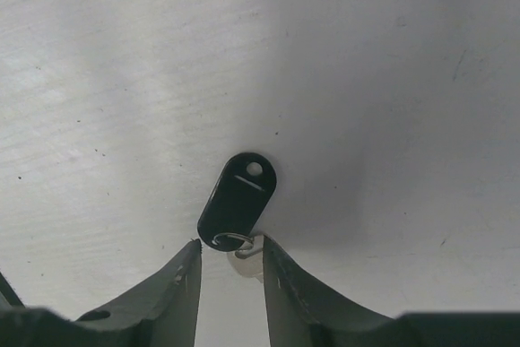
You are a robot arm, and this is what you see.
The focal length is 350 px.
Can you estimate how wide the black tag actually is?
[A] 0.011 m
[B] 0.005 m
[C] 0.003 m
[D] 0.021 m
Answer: D
